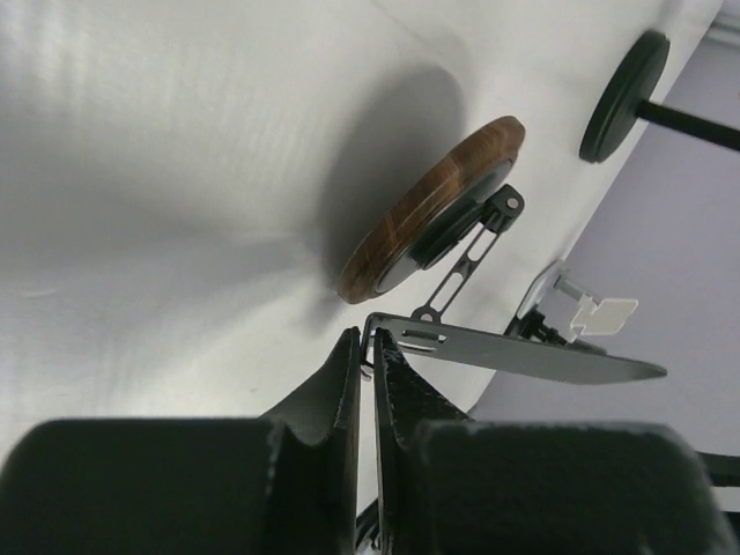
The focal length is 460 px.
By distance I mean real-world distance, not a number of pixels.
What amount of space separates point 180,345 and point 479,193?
0.111 m

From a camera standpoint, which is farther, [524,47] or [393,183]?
[524,47]

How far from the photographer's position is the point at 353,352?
0.117 m

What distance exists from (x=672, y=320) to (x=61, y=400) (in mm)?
835

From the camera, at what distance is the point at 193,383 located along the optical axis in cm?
14.8

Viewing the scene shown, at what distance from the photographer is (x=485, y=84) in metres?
0.191

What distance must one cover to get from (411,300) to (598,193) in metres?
0.472

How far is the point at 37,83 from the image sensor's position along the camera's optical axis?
2.87 inches

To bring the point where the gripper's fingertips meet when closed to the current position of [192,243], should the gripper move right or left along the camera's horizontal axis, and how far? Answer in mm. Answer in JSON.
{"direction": "left", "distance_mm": 44}

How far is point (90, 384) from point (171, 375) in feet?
0.082

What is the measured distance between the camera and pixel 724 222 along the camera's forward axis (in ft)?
2.217

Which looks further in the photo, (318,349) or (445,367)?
(445,367)

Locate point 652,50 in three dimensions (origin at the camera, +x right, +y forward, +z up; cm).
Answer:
(21.8, 34.9, 18.2)

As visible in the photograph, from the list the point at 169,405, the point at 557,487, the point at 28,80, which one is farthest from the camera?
the point at 169,405

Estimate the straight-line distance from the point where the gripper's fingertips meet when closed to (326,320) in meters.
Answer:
0.050

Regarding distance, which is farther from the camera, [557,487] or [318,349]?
[318,349]

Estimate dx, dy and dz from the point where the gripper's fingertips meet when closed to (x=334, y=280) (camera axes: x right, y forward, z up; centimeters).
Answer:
(-1.4, 3.3, 1.9)

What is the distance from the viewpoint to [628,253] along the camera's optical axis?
74.7 cm

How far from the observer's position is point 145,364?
0.126m

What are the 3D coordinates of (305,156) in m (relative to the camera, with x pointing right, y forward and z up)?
(-0.019, 0.131, 0.037)

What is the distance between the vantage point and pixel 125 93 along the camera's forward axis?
84 mm

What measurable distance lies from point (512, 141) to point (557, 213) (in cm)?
35.6

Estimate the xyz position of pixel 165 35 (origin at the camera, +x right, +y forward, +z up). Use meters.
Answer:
(-0.039, 0.084, 0.046)

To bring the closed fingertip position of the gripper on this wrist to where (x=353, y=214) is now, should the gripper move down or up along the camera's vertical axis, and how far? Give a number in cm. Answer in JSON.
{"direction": "up", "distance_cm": 4.3}

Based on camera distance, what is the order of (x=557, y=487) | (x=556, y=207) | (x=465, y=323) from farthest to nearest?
(x=556, y=207), (x=465, y=323), (x=557, y=487)

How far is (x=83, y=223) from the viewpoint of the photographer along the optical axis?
3.58 inches
